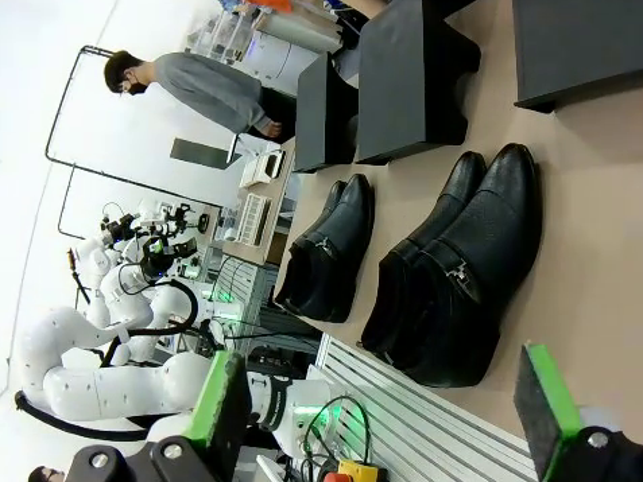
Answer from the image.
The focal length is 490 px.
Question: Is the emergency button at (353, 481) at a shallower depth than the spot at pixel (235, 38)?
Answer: Yep

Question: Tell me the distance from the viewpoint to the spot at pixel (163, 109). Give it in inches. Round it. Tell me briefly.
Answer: Seen from the camera, the spot at pixel (163, 109) lies at a depth of 190 in.

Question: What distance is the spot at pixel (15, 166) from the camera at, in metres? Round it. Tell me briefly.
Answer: Relative to the camera, the spot at pixel (15, 166) sits at a depth of 4.42 m.

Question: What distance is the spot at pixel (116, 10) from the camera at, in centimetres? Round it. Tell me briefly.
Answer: From the lens, the spot at pixel (116, 10) is about 488 cm away.

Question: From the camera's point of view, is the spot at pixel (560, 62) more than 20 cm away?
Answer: Yep

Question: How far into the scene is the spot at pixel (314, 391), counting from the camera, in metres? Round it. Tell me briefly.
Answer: The spot at pixel (314, 391) lies at roughly 1.09 m from the camera.

